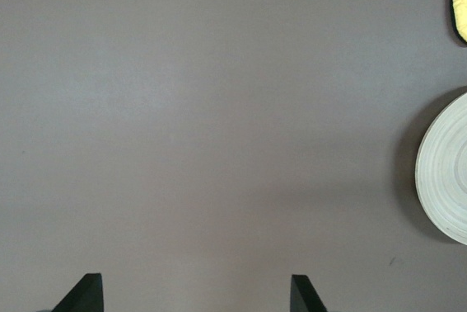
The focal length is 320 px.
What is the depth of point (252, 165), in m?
0.603
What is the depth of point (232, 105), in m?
0.584
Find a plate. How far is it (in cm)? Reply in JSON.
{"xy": [447, 156], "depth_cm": 57.0}
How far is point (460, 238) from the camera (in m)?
0.595
